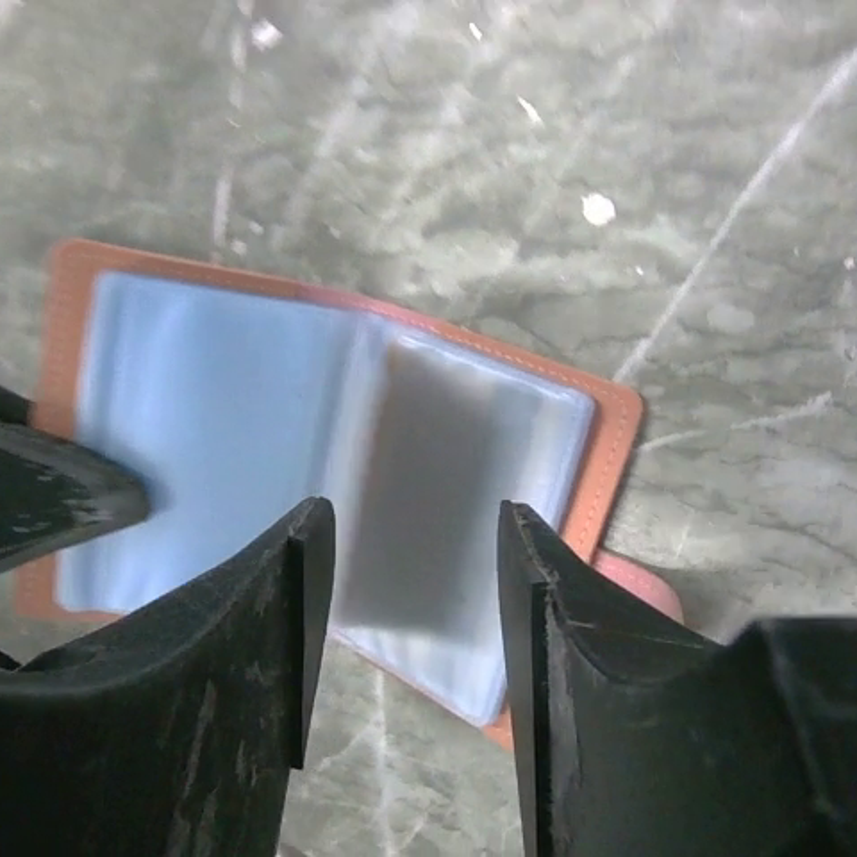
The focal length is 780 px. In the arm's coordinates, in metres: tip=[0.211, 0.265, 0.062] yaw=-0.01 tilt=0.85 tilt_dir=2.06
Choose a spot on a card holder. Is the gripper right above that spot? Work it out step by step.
Card holder: pixel (211, 411)
Spot straight below the gripper: (528, 470)
Offset right in the image ≈ -0.075 m
Offset up in the image ≈ 0.014 m
Image right, in the arm's axes = (cos(yaw), sin(yaw)) = (cos(-0.01), sin(-0.01)) = (1.000, -0.010)
Image up, in the arm's axes = (-sin(yaw), cos(yaw)) = (0.010, 1.000)
Move = offset right × image right + offset up × image up = -0.075 × (1.000, -0.010) + 0.014 × (0.010, 1.000) = (-0.075, 0.015) m
Target = tip + move = (0.211, 0.265) + (-0.075, 0.015) = (0.136, 0.280) m
Distance to move = √((-0.075)² + 0.015²) = 0.076 m
Lined up (within 0.02 m)? 0.076 ≥ 0.02, so no
